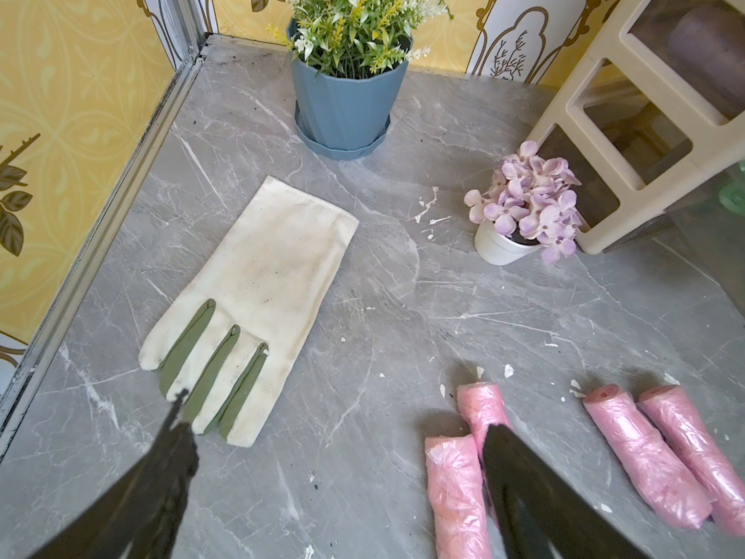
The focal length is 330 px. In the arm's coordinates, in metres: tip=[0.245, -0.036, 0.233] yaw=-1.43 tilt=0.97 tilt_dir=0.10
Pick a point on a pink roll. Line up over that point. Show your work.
Pink roll: at (481, 408)
Going straight down, the gripper lands at: (321, 445)
Offset right in the picture: about 0.135 m
Offset up in the picture: about 0.025 m
Picture right, in the arm's axes = (cos(yaw), sin(yaw)) = (cos(-1.43), sin(-1.43)) = (0.140, -0.990)
Picture up, in the arm's axes = (-sin(yaw), cos(yaw)) = (0.990, 0.140)
Move = offset right * picture right + offset up * picture up = 0.135 * (0.140, -0.990) + 0.025 * (0.990, 0.140) = (0.044, -0.130) m
Target = tip + move = (0.245, -0.036) + (0.044, -0.130) = (0.289, -0.166) m
Length of the move = sqrt(0.044^2 + (-0.130)^2) = 0.137 m
Lined up to begin with (within 0.02 m)? 0.137 >= 0.02, so no
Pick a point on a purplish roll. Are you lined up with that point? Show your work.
Purplish roll: at (722, 58)
Going straight down, the gripper lands at: (321, 445)
Offset right in the picture: about 0.300 m
Offset up in the picture: about 0.242 m
Picture right, in the arm's axes = (cos(yaw), sin(yaw)) = (cos(-1.43), sin(-1.43)) = (0.140, -0.990)
Picture up, in the arm's axes = (-sin(yaw), cos(yaw)) = (0.990, 0.140)
Move = offset right * picture right + offset up * picture up = 0.300 * (0.140, -0.990) + 0.242 * (0.990, 0.140) = (0.282, -0.263) m
Target = tip + move = (0.245, -0.036) + (0.282, -0.263) = (0.527, -0.299) m
Length of the move = sqrt(0.282^2 + (-0.263)^2) = 0.386 m
Lined up (within 0.02 m)? 0.386 >= 0.02, so no
